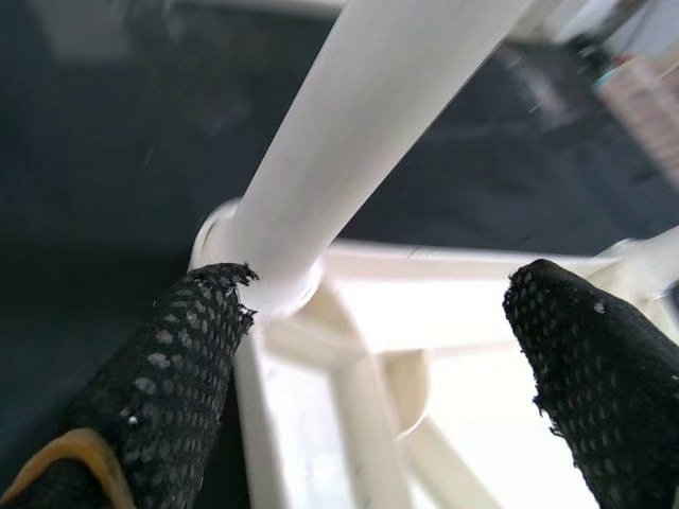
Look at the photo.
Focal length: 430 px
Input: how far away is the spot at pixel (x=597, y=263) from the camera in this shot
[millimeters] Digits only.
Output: 309
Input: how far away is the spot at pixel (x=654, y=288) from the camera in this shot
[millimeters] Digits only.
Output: 315
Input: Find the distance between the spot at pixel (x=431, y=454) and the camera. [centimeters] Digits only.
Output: 18
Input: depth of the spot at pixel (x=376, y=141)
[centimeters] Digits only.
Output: 10
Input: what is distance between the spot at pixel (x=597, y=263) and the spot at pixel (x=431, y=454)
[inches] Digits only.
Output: 8
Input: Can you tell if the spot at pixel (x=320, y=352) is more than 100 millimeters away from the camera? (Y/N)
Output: Y
